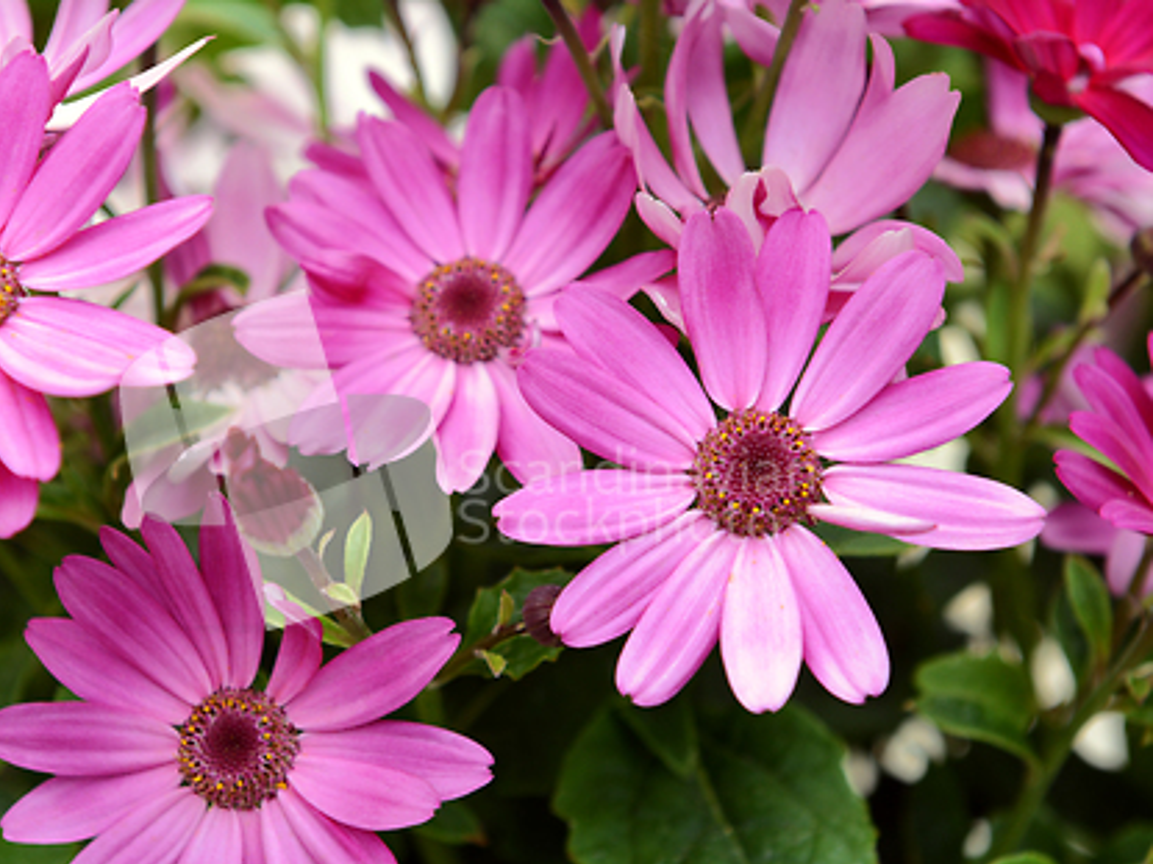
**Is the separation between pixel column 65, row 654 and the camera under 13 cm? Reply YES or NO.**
NO.

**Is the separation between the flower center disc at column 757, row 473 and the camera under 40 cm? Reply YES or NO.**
YES.

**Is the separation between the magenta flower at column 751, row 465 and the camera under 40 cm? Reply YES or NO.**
YES.

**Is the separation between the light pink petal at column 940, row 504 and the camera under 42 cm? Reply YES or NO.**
YES.

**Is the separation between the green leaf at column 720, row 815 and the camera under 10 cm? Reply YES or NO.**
NO.

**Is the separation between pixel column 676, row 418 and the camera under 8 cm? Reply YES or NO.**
NO.

